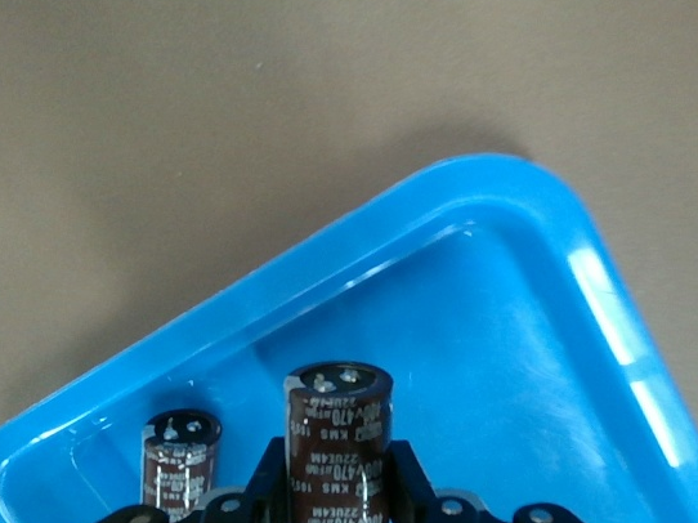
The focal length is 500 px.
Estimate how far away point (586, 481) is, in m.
0.20
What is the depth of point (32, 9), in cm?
17.7
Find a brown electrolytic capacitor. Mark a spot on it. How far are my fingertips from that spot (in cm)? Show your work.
Where the fingertips would meet: pixel (342, 484), depth ≈ 16.4 cm
Brown electrolytic capacitor: pixel (338, 425), depth ≈ 12.6 cm
Ahead = object depth - fingertip depth = 12.6 - 16.4 = -3.8 cm
Right of the fingertips ≈ 0.1 cm
Down from the fingertips ≈ -2.9 cm
Straight-line distance = √(ahead² + right² + down²) = √((-3.8)² + 0.1² + (-2.9)²) = 4.8 cm
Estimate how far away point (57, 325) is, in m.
0.21
